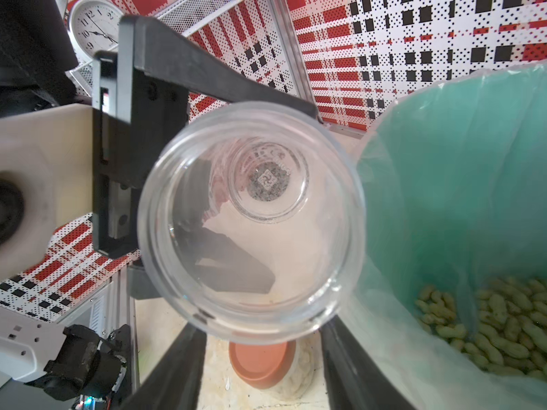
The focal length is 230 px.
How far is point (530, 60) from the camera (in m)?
0.322
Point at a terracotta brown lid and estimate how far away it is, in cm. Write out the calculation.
Pixel: (262, 363)
Edges: (232, 366), (291, 364)
Size in the image = sqrt((291 - 232)**2 + (366 - 364)**2) = 59 px
Physical size ~ 6.9 cm
Depth = focal length * physical size / size in the image = 230 * 6.9 / 59 = 26.9 cm
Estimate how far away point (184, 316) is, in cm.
8.1
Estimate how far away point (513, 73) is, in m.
0.178
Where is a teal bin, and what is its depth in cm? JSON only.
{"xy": [474, 160], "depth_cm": 22.4}
